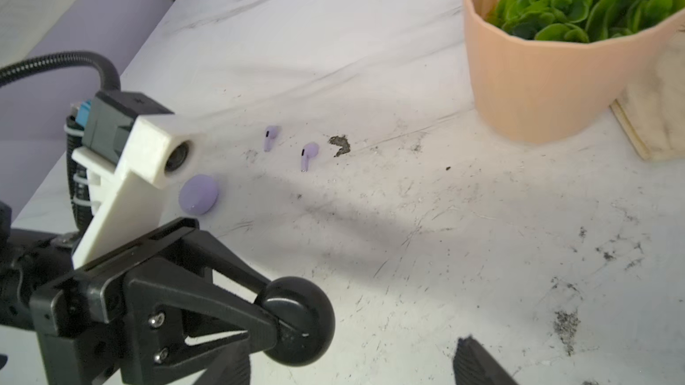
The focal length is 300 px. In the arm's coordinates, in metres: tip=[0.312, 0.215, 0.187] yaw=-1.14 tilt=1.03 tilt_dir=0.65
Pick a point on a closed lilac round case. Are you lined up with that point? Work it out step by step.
Closed lilac round case: pixel (199, 195)
Spot straight below the gripper: (419, 362)
Offset right in the image ≈ -0.244 m
Offset up in the image ≈ 0.171 m
Image right, in the arm's axes = (cos(yaw), sin(yaw)) = (cos(-1.14), sin(-1.14)) = (0.418, -0.909)
Image up, in the arm's axes = (-sin(yaw), cos(yaw)) = (0.909, 0.418)
Move = offset right · image right + offset up · image up = -0.244 · (0.418, -0.909) + 0.171 · (0.909, 0.418) = (0.053, 0.293) m
Target = tip + move = (0.312, 0.215) + (0.053, 0.293) = (0.365, 0.508) m
Length of the move = √(0.053² + 0.293²) = 0.298 m
Lined up (within 0.02 m)? 0.298 ≥ 0.02, so no
